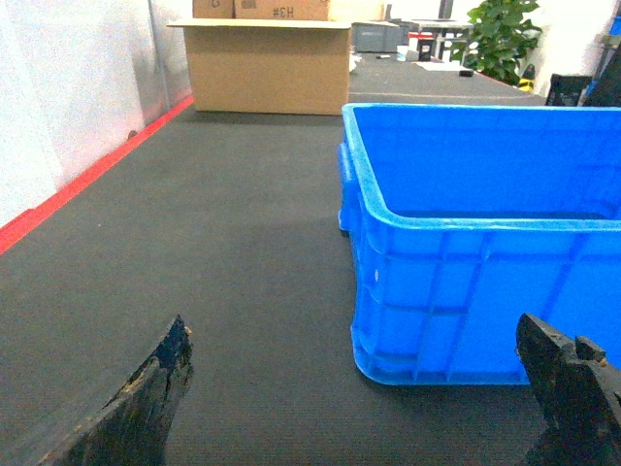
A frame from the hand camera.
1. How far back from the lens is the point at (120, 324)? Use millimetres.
Somewhere near 403 millimetres.
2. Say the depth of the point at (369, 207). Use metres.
Somewhere near 0.265 metres.
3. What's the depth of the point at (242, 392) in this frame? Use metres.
0.336 metres.
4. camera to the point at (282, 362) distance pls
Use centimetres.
The camera is 36.5 centimetres from the point at (282, 362).
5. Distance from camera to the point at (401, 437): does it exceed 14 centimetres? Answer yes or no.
Yes.
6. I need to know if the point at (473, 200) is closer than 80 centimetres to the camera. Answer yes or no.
Yes.
